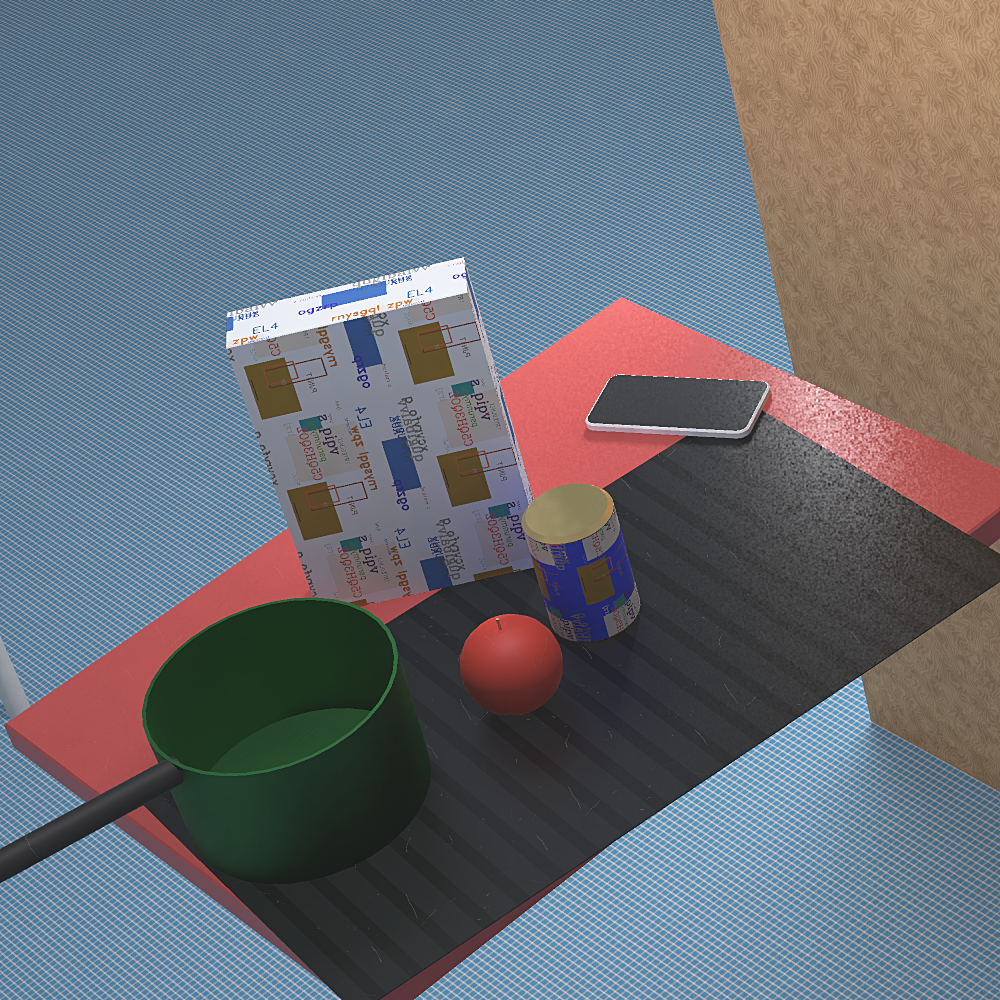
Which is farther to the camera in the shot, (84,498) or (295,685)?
(84,498)

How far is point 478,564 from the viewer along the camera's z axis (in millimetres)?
2615

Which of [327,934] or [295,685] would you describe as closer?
[327,934]

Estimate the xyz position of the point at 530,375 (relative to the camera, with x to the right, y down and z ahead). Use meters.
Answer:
(0.027, -0.111, 2.844)

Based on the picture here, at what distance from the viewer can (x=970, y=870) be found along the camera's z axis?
10.433 feet

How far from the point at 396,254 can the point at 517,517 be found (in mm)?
1807

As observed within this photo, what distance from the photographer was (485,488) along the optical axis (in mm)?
2569

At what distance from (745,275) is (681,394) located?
1.39 metres

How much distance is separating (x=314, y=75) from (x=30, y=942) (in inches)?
70.81

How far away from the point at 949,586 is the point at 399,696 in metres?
0.45

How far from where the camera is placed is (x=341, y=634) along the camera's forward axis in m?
2.48

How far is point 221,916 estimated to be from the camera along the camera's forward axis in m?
3.38

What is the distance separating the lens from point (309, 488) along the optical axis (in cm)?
255.9

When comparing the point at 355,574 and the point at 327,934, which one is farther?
the point at 355,574

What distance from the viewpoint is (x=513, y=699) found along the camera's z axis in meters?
2.44

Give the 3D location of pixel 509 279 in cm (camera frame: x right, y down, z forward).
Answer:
(1.3, -29.4, 423.7)

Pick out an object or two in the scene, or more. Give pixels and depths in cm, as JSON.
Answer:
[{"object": "phone", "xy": [678, 406], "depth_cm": 273.8}, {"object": "pot", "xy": [264, 719], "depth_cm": 253.0}]

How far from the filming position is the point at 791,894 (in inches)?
126.46
